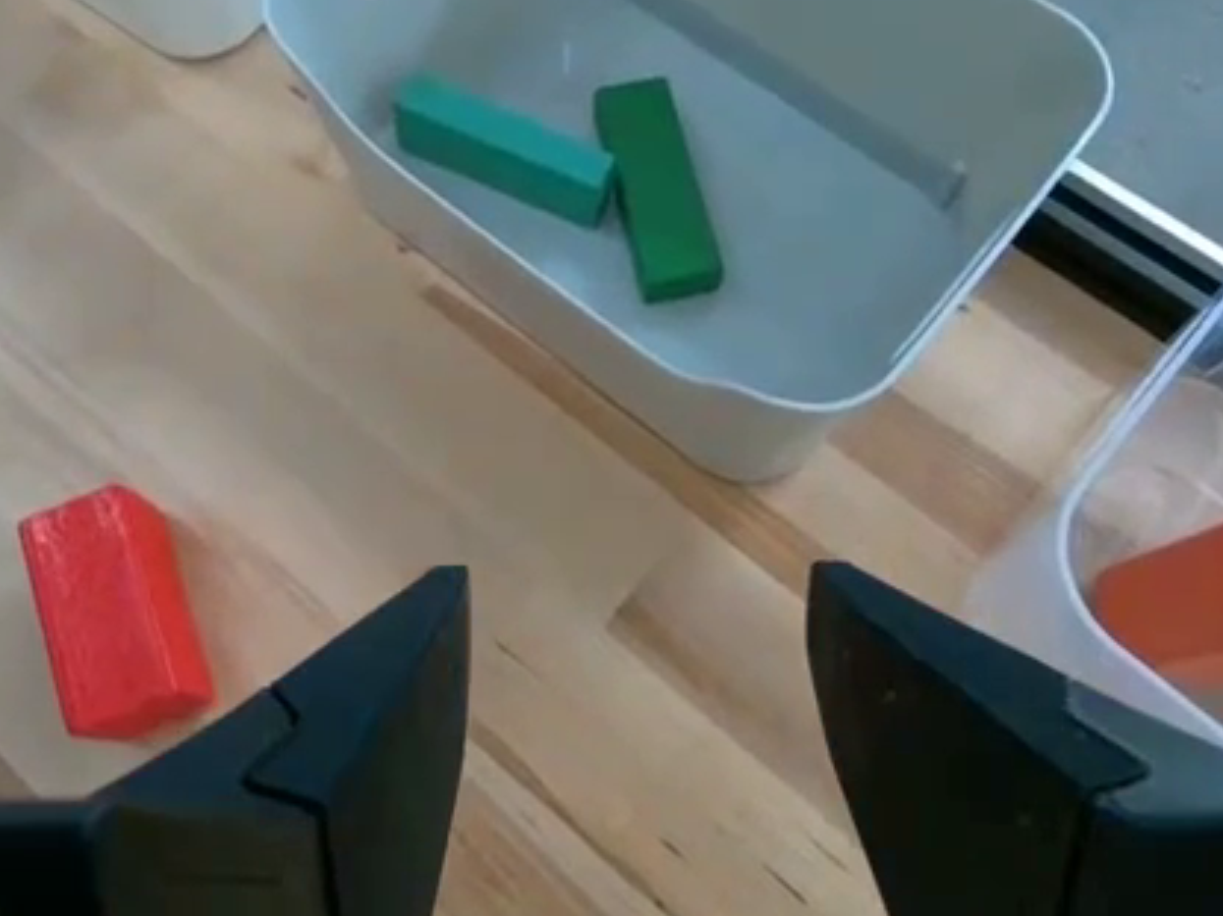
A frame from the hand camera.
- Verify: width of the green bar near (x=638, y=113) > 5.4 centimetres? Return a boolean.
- False
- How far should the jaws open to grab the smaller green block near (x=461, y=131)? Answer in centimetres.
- I'd estimate 2.4 centimetres.
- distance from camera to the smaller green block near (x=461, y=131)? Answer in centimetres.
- It's 30.2 centimetres away.
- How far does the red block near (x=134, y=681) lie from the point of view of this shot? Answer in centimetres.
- 23.9 centimetres from the camera.
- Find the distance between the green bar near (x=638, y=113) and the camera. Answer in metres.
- It's about 0.315 metres away.
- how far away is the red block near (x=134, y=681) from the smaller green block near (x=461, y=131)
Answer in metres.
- About 0.187 metres.
